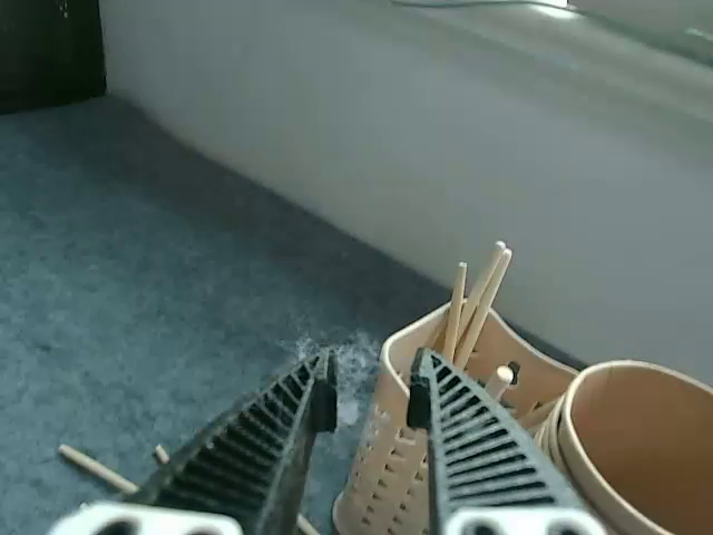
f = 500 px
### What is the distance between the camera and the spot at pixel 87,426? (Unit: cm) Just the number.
32.7

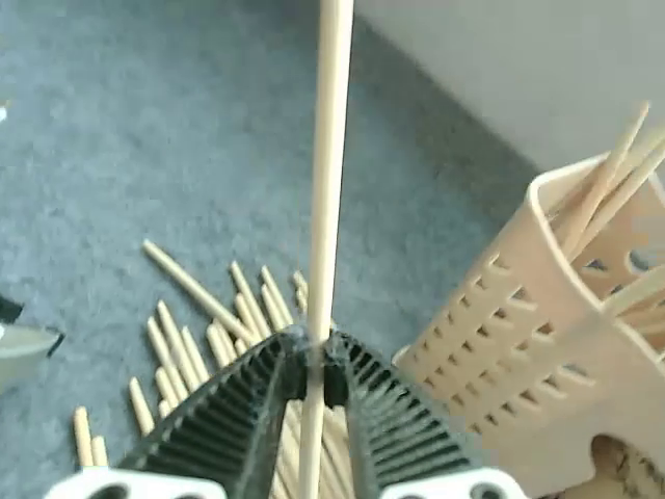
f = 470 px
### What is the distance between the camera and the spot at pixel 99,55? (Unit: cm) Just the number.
38.3

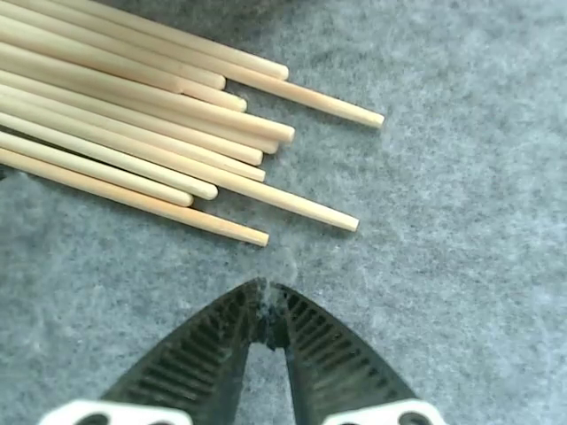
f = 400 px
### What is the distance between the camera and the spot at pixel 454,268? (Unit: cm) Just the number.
13.5

